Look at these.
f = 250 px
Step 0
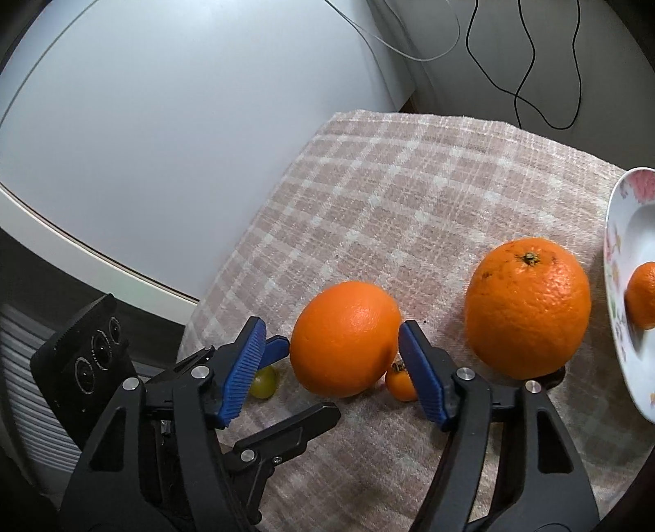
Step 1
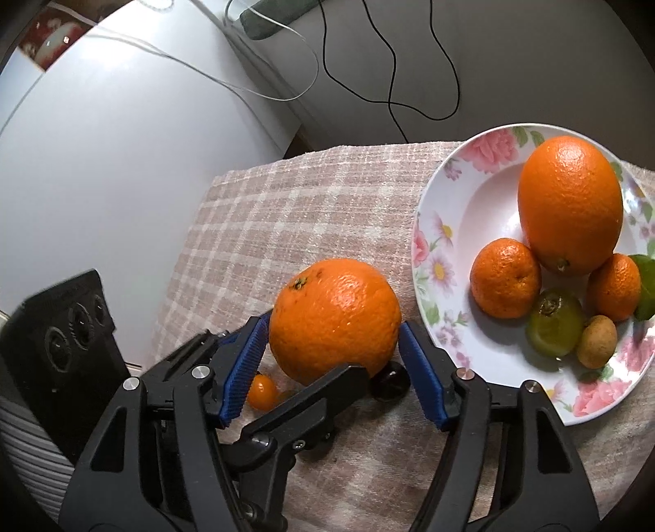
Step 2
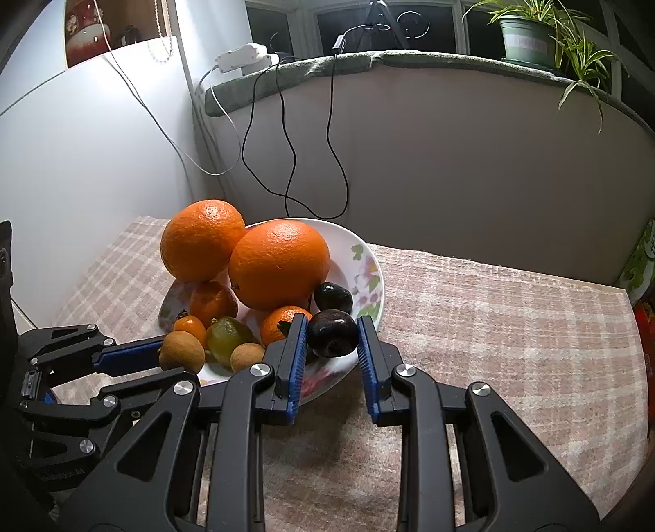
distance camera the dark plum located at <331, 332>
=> 11.2 cm
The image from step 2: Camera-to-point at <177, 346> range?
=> 10.8 cm
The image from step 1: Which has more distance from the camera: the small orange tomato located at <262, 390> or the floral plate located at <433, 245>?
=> the small orange tomato
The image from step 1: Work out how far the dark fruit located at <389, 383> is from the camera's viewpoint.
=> 12.1 cm
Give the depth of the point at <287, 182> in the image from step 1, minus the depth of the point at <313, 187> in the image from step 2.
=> -28.5 cm
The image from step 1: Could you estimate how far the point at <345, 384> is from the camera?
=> 8.8 cm
